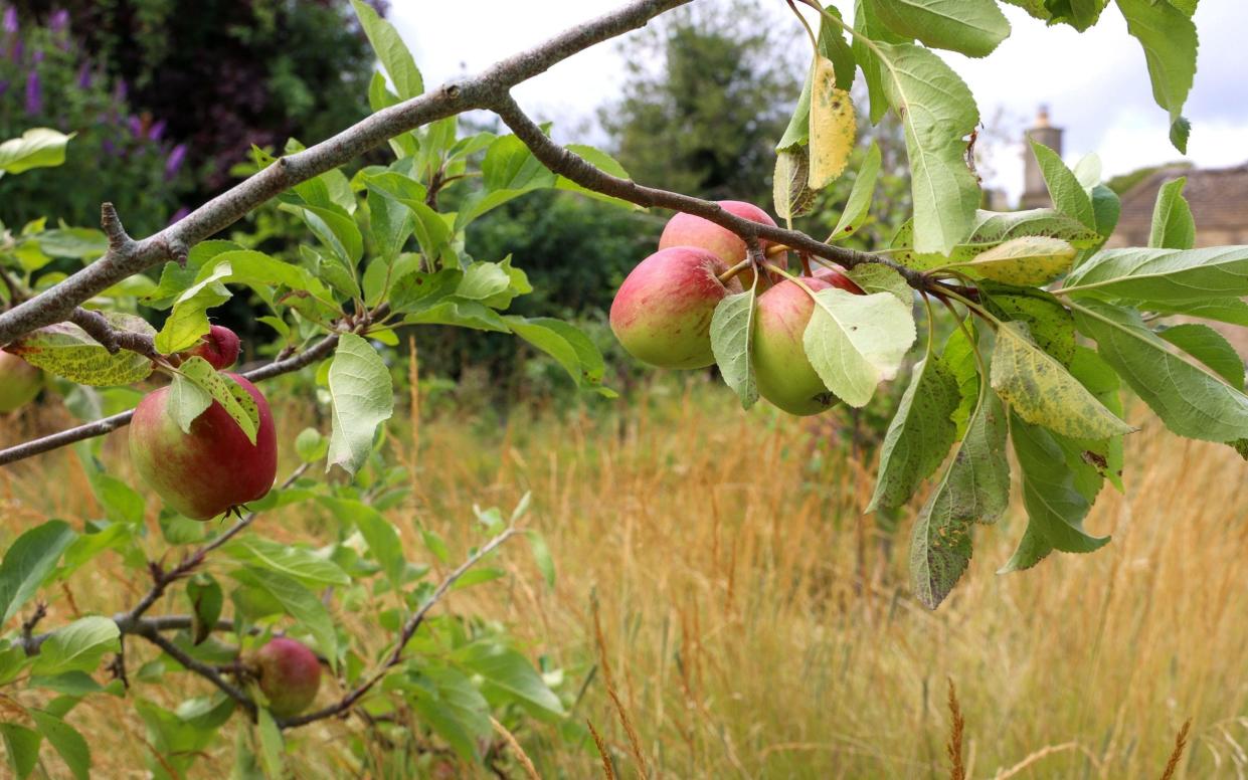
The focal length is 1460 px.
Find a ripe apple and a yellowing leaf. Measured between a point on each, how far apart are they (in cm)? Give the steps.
Ripe apple: at (203, 455), depth ≈ 68.5 cm
Yellowing leaf: at (1047, 390), depth ≈ 60.6 cm
Gap in the image plane ≈ 37.4 cm
Depth gap = 68.5 - 60.6 = 7.9 cm
Straight-line distance = √(gap in the image plane² + depth gap²) = √(37.4² + 7.9²) = 38.2 cm
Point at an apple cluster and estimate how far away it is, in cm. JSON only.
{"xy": [695, 294], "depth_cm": 68.4}
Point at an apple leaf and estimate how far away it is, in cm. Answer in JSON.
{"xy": [959, 505], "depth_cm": 64.2}
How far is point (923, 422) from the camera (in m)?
0.640
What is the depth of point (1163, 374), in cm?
62.5
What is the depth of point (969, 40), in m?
0.601
